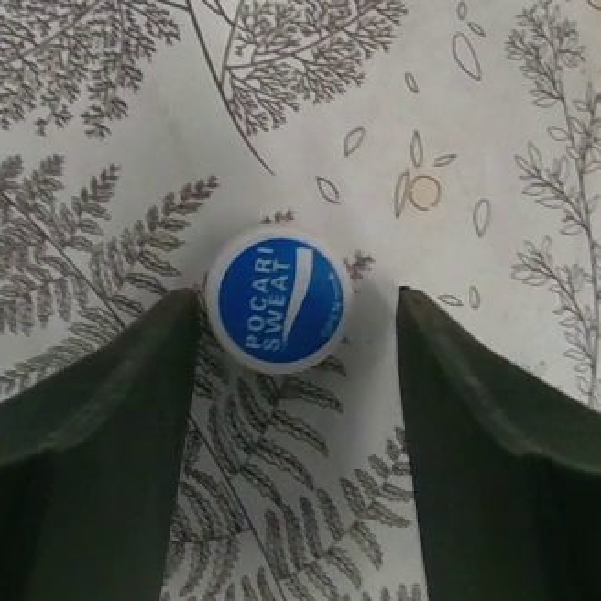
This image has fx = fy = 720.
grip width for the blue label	0.9in
